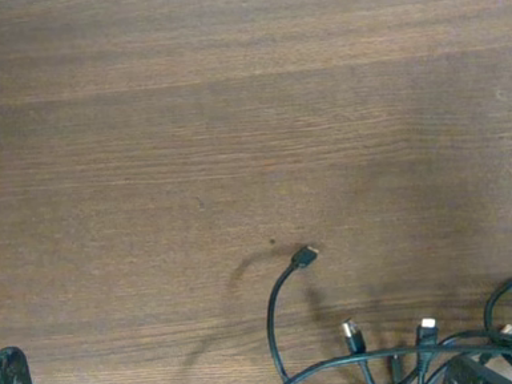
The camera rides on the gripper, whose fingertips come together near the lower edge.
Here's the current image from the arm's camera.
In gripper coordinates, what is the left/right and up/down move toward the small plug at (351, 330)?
9.6 cm right, 18.3 cm down.

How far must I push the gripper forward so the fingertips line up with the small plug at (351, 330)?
23.4 cm.

